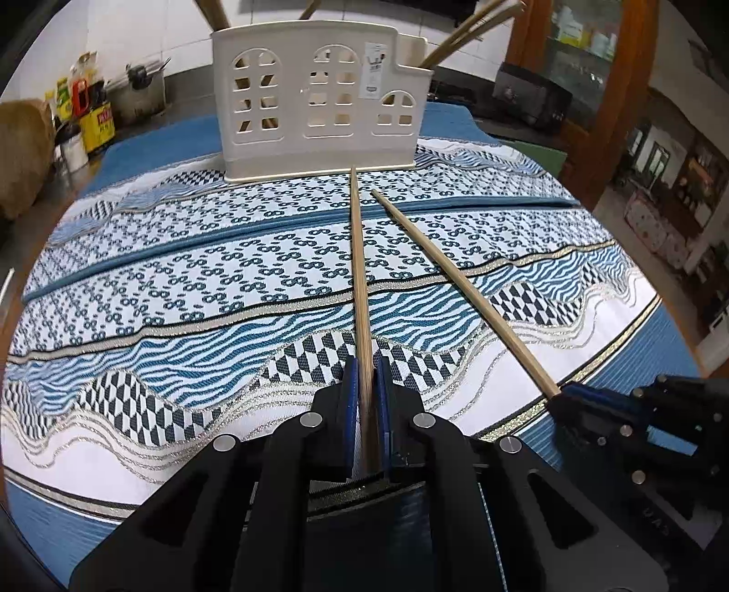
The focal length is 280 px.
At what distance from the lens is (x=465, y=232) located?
0.668 ft

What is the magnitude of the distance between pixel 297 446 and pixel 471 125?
543 mm

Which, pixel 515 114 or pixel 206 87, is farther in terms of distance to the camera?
pixel 515 114

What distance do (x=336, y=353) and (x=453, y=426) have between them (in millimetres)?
71

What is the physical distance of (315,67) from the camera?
160 millimetres

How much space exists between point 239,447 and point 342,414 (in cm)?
3.5

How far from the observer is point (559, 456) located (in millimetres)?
104

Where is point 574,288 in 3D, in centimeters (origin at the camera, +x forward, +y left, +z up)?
(18.3, -16.8, 0.5)

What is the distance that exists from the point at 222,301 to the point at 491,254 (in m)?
0.181

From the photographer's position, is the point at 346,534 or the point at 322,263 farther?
the point at 322,263

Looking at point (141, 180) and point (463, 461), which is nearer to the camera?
point (463, 461)

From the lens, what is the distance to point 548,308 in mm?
167

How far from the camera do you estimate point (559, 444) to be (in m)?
0.109

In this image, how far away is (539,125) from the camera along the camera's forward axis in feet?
2.565

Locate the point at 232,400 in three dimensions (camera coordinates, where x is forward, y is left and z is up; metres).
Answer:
(0.110, 0.061, -0.048)

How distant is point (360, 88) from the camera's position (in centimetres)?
18.5

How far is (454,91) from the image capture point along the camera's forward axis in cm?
75.7
